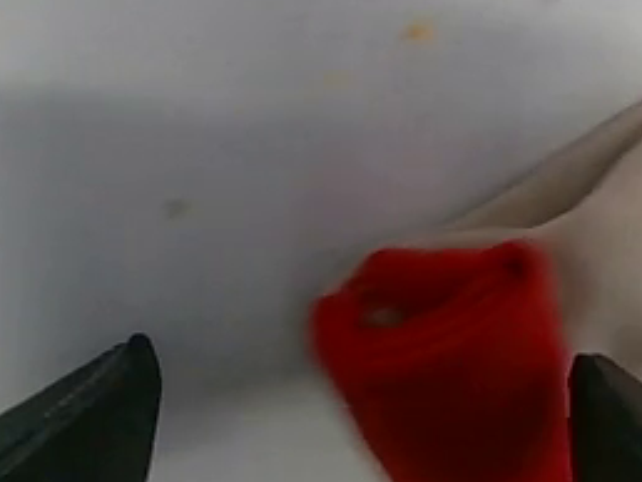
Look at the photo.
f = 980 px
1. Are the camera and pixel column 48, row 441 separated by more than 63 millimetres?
Yes
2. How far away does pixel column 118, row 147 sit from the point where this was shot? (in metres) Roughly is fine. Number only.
0.14
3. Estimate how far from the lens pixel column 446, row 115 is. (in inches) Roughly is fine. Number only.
6
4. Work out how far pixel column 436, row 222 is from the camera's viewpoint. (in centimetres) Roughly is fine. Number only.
16
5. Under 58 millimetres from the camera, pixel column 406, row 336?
No
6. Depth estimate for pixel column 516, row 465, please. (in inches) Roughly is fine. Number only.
6
